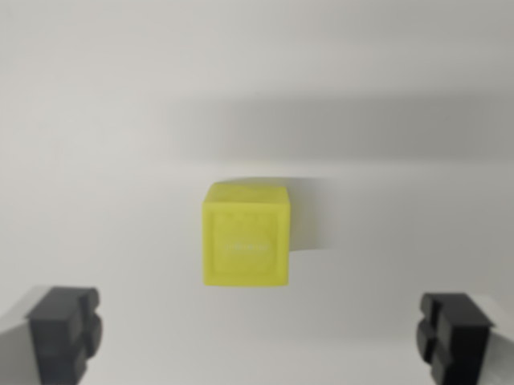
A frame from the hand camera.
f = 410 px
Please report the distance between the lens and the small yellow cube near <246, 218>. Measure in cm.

Depth: 24.6 cm.

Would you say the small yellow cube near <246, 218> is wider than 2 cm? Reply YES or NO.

YES

